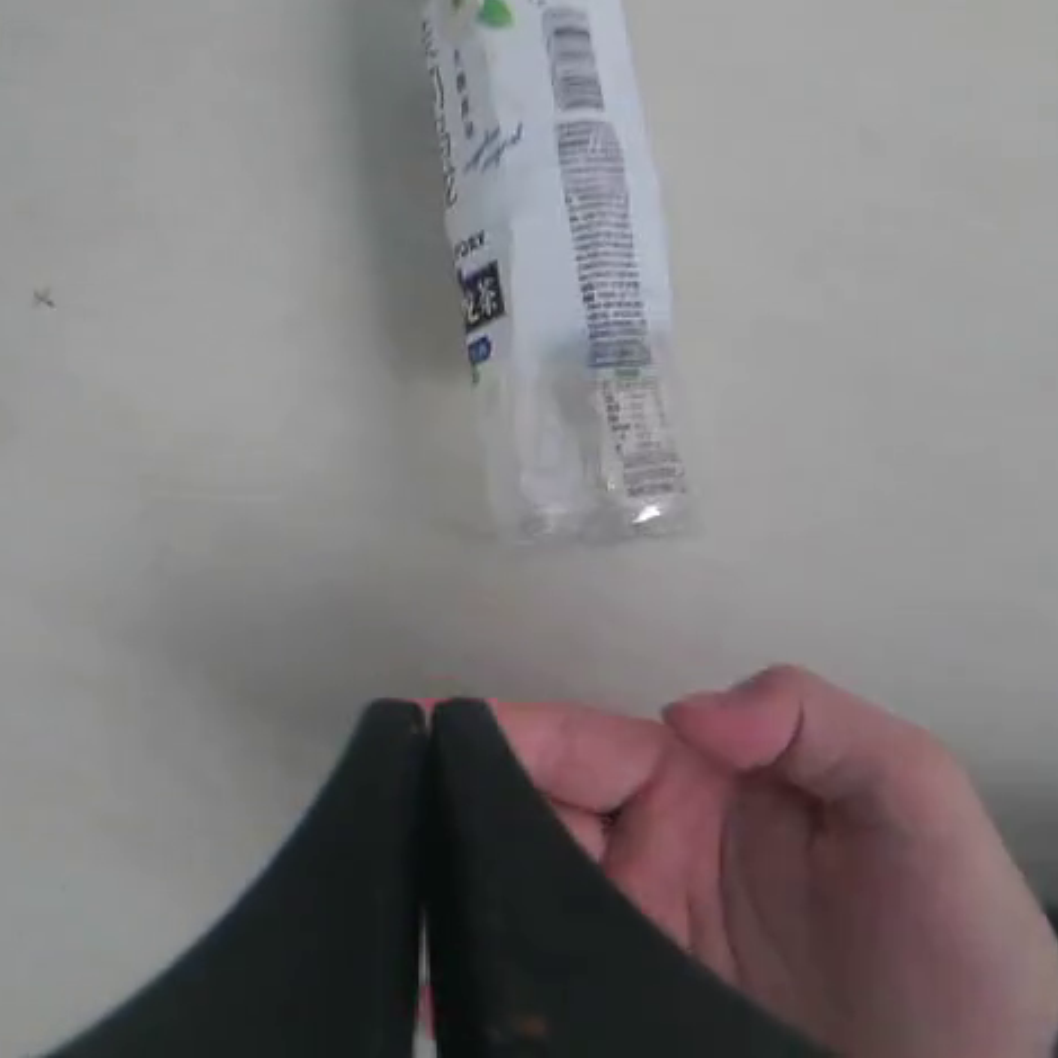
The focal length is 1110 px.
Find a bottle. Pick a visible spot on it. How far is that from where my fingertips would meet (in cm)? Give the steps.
Where the fingertips would meet: at (417, 770), depth ≈ 12.0 cm
Bottle: at (559, 248), depth ≈ 31.4 cm
Forward = object depth − fingertip depth = 31.4 − 12.0 = 19.4 cm
Right of the fingertips ≈ 3.9 cm
Down from the fingertips ≈ -9.6 cm
Total distance = √(forward² + right² + down²) = √(19.4² + 3.9² + (-9.6)²) = 22.0 cm
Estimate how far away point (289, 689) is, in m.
0.38
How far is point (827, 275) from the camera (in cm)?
36.6
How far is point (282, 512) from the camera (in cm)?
38.5
